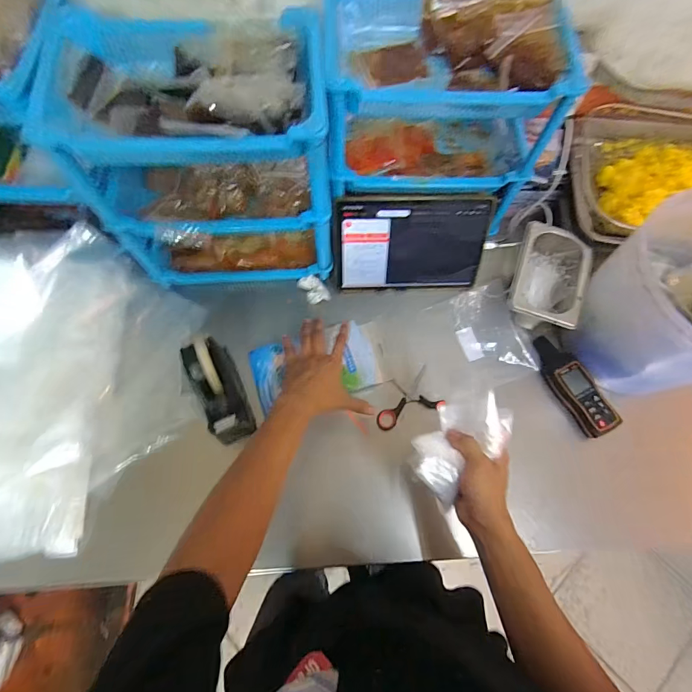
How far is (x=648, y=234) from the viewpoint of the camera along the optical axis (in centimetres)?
49.5

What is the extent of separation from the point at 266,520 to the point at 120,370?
392 mm

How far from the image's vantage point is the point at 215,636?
29.7cm

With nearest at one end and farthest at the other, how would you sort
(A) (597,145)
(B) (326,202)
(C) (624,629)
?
1. (B) (326,202)
2. (A) (597,145)
3. (C) (624,629)

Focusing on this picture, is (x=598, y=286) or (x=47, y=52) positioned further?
(x=598, y=286)

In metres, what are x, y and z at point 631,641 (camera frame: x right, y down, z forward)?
(0.920, 0.952, 1.193)

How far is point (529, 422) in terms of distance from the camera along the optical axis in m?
1.353

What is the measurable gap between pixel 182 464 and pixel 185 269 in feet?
1.104

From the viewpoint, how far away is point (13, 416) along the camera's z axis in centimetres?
56.7

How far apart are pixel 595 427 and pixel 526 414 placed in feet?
2.653

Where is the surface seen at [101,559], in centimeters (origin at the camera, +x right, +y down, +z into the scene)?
(-35.8, 31.4, 56.7)

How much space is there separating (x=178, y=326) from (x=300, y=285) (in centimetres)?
21.9

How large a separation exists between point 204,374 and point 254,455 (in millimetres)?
176

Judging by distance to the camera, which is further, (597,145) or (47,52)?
(597,145)

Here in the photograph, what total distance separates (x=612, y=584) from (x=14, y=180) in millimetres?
1844

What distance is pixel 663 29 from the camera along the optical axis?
599mm

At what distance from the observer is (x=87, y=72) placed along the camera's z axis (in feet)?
1.528

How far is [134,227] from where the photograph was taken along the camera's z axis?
0.556m

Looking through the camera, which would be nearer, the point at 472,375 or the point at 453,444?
the point at 453,444

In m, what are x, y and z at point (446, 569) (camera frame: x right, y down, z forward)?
(0.214, 0.474, 0.799)

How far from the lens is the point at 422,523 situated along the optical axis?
0.679 metres

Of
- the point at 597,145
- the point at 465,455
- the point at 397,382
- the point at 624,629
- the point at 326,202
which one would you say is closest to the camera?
the point at 465,455

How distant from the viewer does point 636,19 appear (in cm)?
59.2
